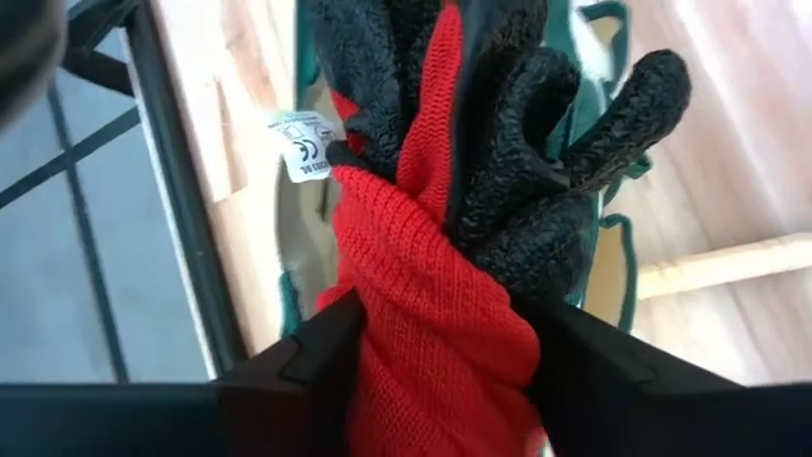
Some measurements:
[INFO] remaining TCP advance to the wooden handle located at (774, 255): 9.7 centimetres
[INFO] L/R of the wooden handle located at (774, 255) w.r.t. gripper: right
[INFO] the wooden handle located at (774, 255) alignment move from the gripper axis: right: 17.7 centimetres, down: 2.7 centimetres
